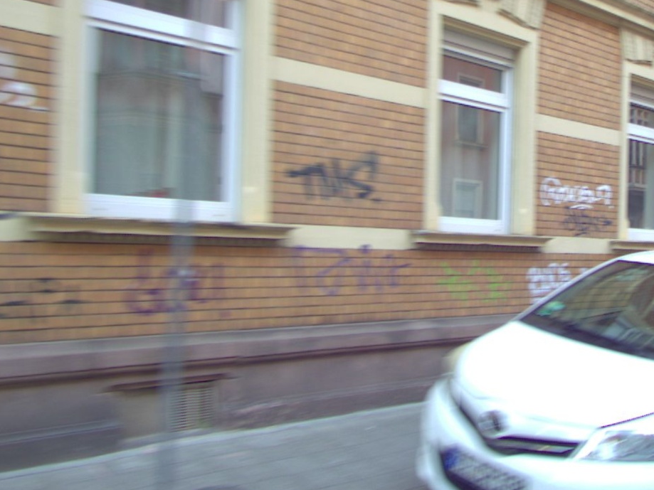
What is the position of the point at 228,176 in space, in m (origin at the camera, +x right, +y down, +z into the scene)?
(-0.74, -0.52, 5.66)

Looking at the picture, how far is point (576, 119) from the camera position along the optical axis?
7636 mm

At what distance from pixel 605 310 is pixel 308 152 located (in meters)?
2.64

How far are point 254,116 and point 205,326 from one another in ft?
5.18

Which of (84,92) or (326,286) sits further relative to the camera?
(326,286)

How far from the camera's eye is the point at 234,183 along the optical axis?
5.77 meters

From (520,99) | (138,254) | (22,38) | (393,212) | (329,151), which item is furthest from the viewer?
(520,99)

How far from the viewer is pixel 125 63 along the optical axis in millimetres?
5635

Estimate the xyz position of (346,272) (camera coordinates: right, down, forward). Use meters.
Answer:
(0.17, 0.23, 6.03)

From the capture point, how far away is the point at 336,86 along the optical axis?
5.99 m

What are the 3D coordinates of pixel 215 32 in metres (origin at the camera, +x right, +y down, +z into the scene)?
(-0.40, -0.76, 2.72)

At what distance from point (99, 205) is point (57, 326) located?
86 centimetres

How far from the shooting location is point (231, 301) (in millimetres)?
5484

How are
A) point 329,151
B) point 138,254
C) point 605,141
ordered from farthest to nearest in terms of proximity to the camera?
point 605,141 → point 329,151 → point 138,254

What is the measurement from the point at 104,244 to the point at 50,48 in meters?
1.24

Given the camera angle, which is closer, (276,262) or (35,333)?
(35,333)

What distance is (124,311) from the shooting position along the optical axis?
508cm

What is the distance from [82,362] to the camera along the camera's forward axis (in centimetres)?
484

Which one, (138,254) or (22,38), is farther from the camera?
(138,254)

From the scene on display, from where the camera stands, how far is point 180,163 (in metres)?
5.85

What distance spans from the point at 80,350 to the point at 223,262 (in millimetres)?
1139

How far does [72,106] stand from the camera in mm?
4893

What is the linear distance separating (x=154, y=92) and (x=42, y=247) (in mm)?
1550
